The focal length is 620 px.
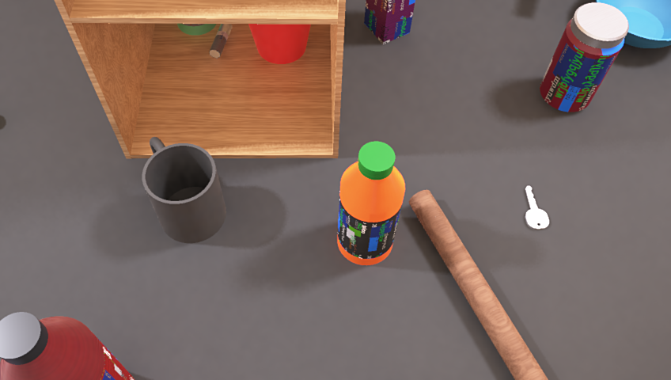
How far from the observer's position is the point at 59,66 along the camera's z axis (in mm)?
751

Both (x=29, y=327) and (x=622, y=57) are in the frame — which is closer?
(x=29, y=327)

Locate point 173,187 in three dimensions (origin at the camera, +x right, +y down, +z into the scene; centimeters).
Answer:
(-16.8, -0.3, 64.7)

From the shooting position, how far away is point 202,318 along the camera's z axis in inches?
23.19

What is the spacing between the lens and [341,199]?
21.79 inches

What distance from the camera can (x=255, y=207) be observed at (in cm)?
65.4

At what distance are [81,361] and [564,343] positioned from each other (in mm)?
420

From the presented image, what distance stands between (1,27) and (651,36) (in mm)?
823

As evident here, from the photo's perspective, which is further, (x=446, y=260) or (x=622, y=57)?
(x=622, y=57)

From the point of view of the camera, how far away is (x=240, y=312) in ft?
1.946

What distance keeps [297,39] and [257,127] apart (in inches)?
4.45

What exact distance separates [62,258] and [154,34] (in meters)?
0.308

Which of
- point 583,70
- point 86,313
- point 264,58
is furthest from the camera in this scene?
point 264,58

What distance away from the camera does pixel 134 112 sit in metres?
0.693

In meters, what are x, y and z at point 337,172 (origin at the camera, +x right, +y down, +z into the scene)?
(0.002, -0.019, 0.680)

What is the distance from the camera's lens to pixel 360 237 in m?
0.573

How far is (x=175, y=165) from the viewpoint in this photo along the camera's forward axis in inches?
24.50

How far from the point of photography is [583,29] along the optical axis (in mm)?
638

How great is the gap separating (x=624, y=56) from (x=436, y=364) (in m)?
0.474

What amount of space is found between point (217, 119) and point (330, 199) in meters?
0.163

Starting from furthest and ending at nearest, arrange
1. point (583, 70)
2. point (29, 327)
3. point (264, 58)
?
point (264, 58) > point (583, 70) > point (29, 327)

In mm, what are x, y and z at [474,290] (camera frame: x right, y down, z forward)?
(130, 94, 585)
